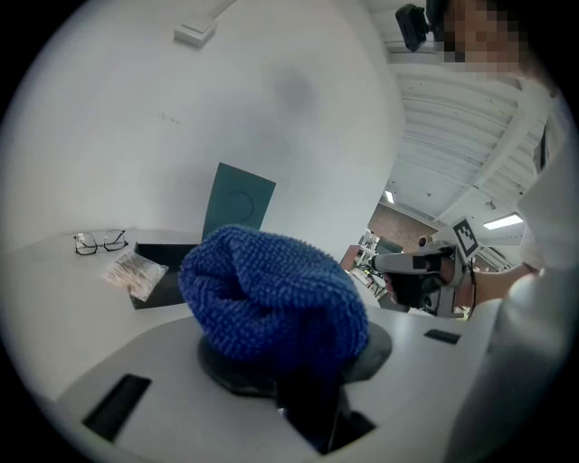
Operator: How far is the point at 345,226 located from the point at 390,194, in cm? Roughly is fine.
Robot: about 374 centimeters
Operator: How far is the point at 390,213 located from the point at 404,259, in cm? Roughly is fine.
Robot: about 552 centimeters
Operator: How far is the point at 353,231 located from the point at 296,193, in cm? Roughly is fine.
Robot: about 93 centimeters
